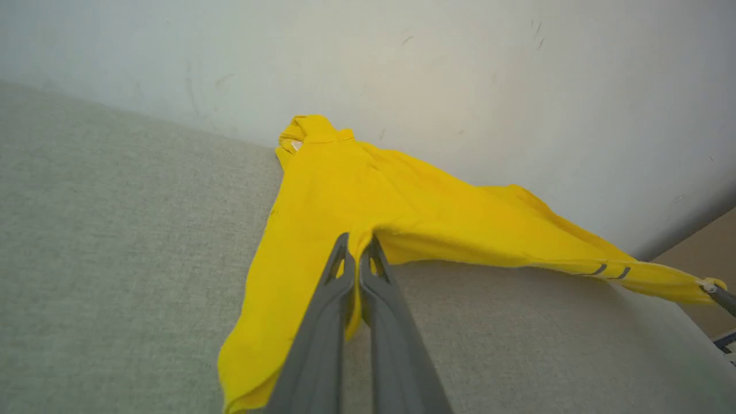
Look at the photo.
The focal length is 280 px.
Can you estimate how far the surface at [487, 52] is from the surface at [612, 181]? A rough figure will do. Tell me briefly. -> Approximately 18 in.
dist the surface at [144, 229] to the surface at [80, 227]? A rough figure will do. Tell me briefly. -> approx 1 in
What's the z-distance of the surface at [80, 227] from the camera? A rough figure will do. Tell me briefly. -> 6 in, roughly.
